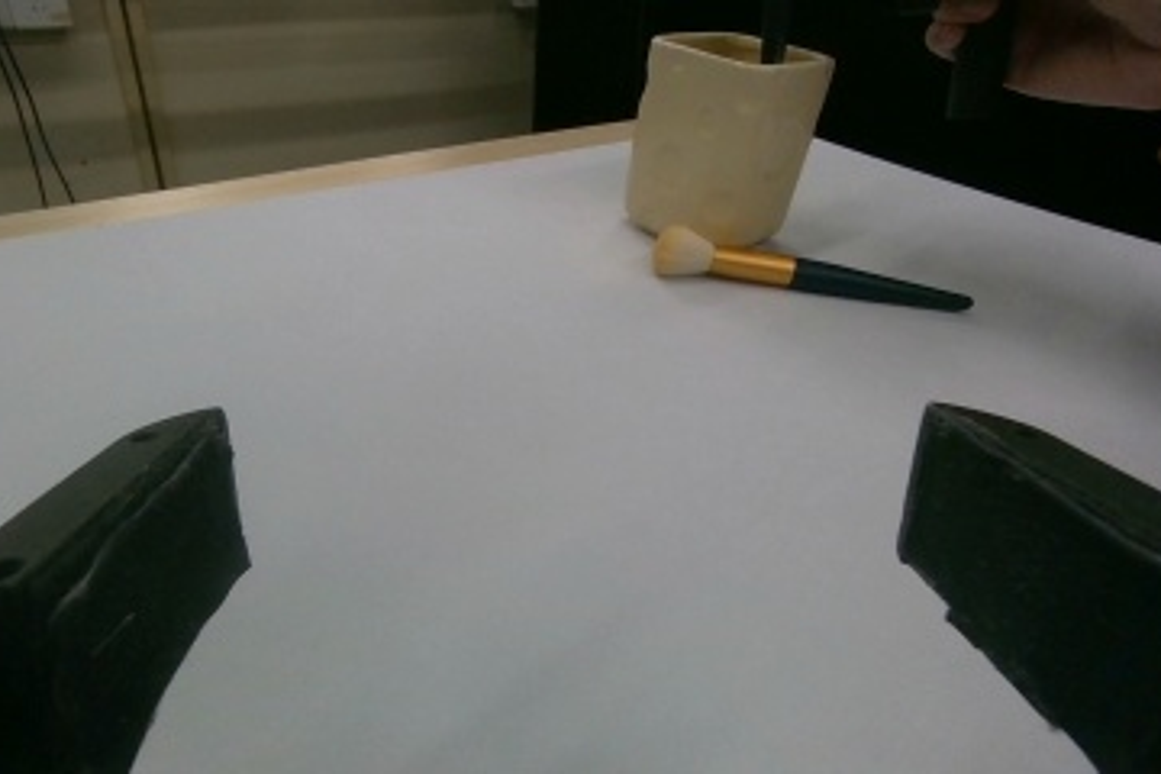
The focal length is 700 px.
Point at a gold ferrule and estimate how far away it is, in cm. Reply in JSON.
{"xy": [740, 266], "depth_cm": 38.7}
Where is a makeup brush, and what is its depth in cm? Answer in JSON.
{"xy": [688, 253], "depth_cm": 38.3}
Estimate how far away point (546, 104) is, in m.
1.413
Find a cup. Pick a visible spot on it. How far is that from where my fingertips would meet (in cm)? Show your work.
Where the fingertips would meet: pixel (560, 434), depth ≈ 11.4 cm
Cup: pixel (730, 108), depth ≈ 36.3 cm
Forward = object depth - fingertip depth = 36.3 - 11.4 = 24.9 cm
Right of the fingertips ≈ 11.0 cm
Down from the fingertips ≈ -15.3 cm
Straight-line distance = sqrt(forward^2 + right^2 + down^2) = sqrt(24.9^2 + 11.0^2 + (-15.3)^2) = 31.2 cm
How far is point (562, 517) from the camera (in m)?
0.238
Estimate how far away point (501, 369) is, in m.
0.307
